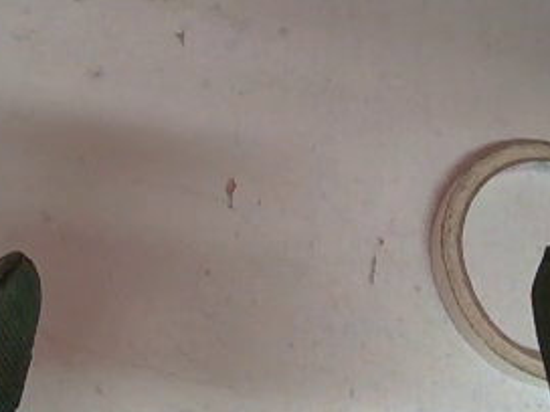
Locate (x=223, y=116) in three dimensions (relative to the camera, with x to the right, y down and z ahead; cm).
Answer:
(-1.8, -3.2, 28.6)

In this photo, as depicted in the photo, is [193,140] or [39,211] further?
[193,140]

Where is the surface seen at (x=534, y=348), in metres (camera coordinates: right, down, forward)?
(0.092, 0.051, 0.282)

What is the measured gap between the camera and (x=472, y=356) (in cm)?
27.6

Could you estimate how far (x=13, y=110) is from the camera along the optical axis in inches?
10.55

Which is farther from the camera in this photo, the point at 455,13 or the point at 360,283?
the point at 455,13

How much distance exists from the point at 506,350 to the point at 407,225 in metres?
0.055

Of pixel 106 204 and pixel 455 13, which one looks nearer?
pixel 106 204

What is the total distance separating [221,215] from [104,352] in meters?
0.060

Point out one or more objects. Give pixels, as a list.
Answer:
- tape ring [451,245]

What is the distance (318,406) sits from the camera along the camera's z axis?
0.258m

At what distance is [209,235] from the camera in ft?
0.884

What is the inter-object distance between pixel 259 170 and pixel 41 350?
94mm

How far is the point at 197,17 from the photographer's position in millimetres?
297

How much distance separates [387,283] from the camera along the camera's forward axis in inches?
10.95

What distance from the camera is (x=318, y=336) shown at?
0.266 meters

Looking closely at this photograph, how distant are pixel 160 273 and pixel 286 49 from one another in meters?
0.100

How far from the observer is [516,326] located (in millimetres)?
284
